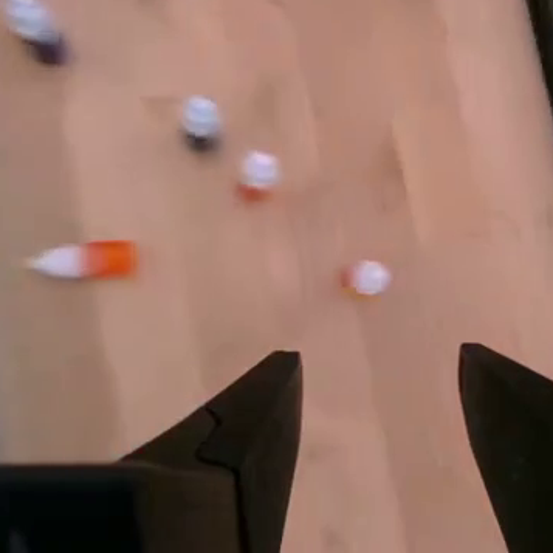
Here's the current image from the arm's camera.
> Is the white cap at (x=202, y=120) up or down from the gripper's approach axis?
up
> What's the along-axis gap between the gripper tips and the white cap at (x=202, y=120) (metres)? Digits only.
0.165
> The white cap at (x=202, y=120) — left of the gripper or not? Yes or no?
Yes
